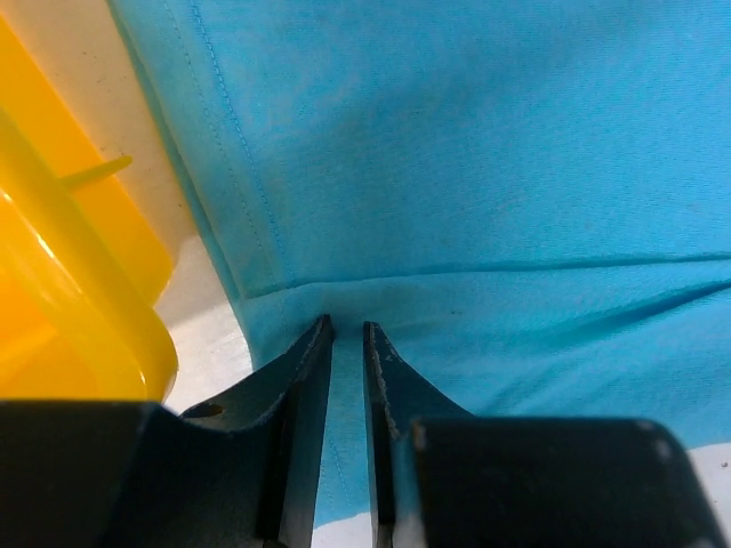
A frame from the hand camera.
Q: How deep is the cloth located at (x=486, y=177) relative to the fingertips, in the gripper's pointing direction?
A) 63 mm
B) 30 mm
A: B
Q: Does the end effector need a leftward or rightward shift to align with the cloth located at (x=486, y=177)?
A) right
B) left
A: A
